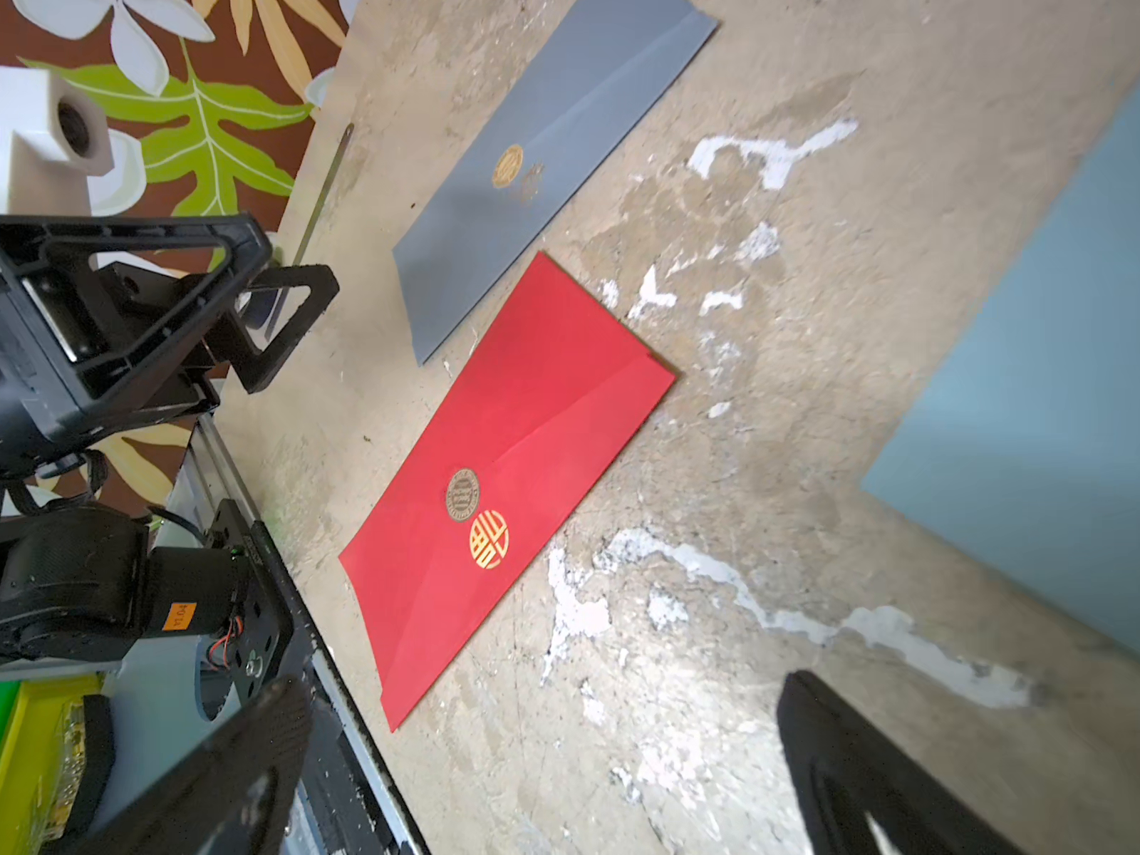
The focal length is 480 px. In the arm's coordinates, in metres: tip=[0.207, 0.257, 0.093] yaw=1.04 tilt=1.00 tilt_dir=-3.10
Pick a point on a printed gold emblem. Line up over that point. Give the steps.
Printed gold emblem: at (489, 541)
Spot straight below the gripper: (713, 661)
Offset right in the picture ≈ -0.103 m
Offset up in the picture ≈ 0.043 m
Picture right, in the arm's axes = (cos(yaw), sin(yaw)) = (cos(1.04), sin(1.04)) = (0.506, 0.862)
Picture up, in the arm's axes = (-sin(yaw), cos(yaw)) = (-0.862, 0.506)
Move = offset right × picture right + offset up × picture up = -0.103 × (0.506, 0.862) + 0.043 × (-0.862, 0.506) = (-0.089, -0.067) m
New position = tip + move = (0.207, 0.257) + (-0.089, -0.067) = (0.118, 0.190) m
Distance to move = √((-0.089)² + (-0.067)²) = 0.111 m
Lined up to begin with (within 0.02 m)? 0.111 ≥ 0.02, so no
